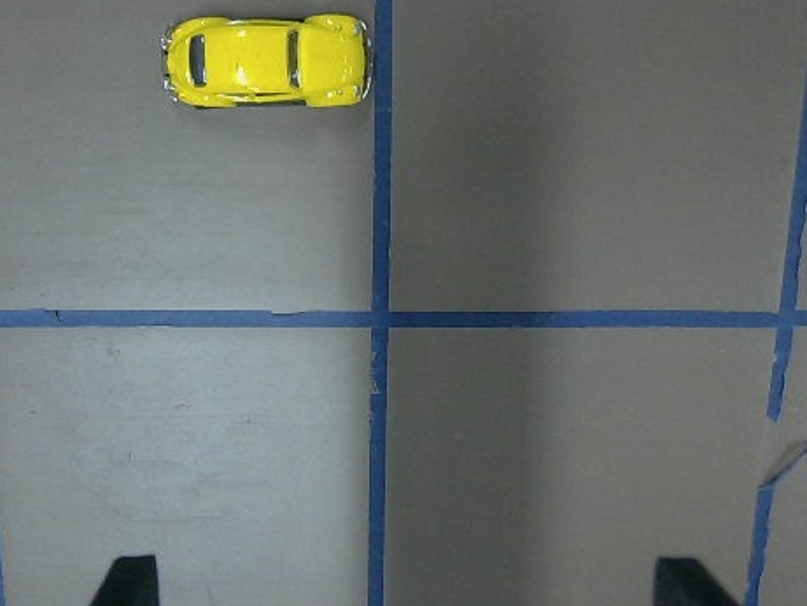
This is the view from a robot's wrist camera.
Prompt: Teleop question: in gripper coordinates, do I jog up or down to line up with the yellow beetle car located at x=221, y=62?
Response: Up

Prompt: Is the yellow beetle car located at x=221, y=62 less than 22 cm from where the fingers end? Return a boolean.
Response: False

